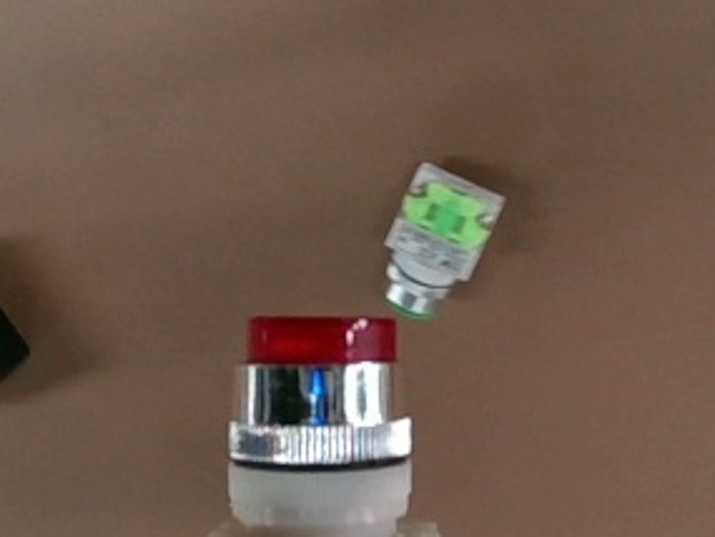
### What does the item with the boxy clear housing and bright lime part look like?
A small panel button or pilot light

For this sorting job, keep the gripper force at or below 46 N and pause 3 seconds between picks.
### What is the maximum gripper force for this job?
The gripper force must stay at or below 46 N.

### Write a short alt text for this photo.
Two panel buttons or indicator lights, one red and one green, against a plain brown surface.

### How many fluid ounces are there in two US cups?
There are 16 US fluid ounces in two US cups.

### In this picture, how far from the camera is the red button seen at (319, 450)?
14.9 cm

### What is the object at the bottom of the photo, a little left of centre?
A red push button or indicator light

